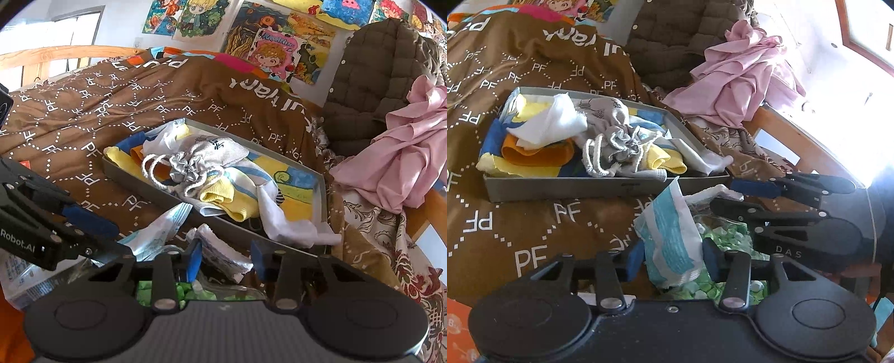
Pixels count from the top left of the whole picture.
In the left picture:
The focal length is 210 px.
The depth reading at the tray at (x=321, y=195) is 36.5 cm.
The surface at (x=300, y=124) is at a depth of 51.0 cm.
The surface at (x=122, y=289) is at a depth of 6.0 cm.
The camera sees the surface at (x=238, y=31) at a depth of 84.9 cm.
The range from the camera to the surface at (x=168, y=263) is 8.3 cm.
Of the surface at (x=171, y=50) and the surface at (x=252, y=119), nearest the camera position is the surface at (x=252, y=119).
